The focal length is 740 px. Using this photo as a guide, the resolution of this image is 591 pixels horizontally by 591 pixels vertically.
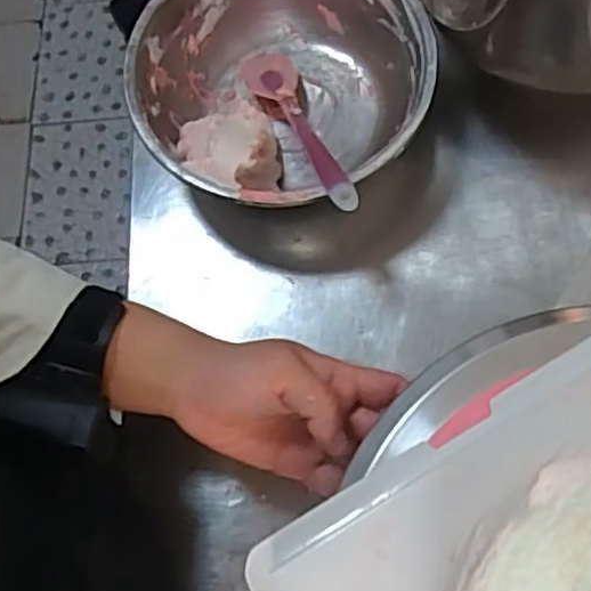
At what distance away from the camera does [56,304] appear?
0.41m

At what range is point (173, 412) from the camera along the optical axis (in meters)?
0.42

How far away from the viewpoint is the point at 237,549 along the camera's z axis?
48.6 cm

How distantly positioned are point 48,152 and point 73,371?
3.765 ft

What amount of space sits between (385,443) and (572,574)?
124 mm

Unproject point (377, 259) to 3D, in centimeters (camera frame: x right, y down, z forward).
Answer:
(6.0, -2.9, 53.3)

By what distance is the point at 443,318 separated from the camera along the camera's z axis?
50.8 cm

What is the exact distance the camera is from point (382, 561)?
33.8 centimetres

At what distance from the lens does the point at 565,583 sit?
0.833 ft

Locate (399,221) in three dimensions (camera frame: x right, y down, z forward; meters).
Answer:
(0.079, -0.058, 0.551)

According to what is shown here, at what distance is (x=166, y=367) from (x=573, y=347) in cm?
20.9

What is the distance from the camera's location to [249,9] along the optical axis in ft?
1.80

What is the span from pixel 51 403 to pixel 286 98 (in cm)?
26.2

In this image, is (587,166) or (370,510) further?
(587,166)

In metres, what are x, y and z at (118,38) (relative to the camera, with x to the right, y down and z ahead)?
(-0.371, -0.545, 1.501)

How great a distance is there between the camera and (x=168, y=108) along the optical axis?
1.746 ft

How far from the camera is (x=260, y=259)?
1.815ft

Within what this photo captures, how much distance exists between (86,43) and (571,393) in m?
1.42

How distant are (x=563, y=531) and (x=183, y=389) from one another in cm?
21.1
